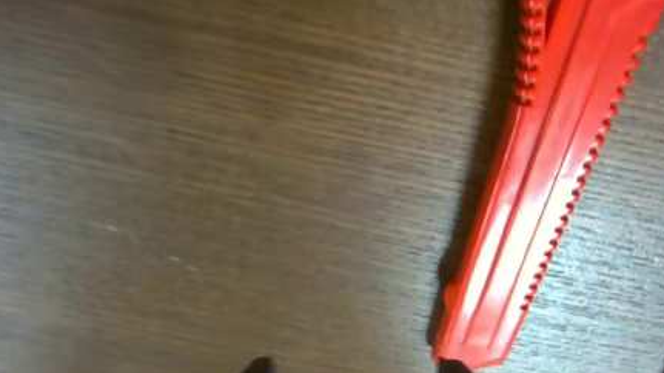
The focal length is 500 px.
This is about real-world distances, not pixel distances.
A straight line from the spot at x=512, y=275 to the spot at x=644, y=353 would be 3 inches long.
Comparing the spot at x=409, y=321 and the spot at x=598, y=36, the smaller distance from the camera belongs to the spot at x=598, y=36.
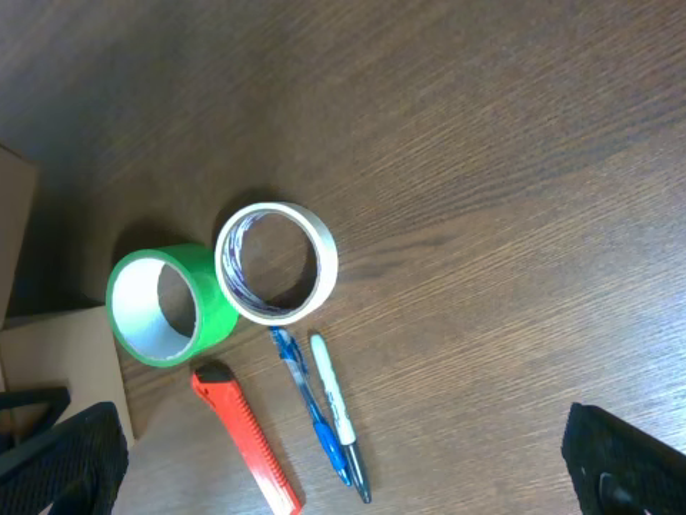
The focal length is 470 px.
A straight line from the spot at x=450, y=168 to the spot at x=680, y=39 would be 6 inches long.
Comparing the spot at x=450, y=168 and the spot at x=210, y=454, the smaller distance from the camera belongs to the spot at x=450, y=168.
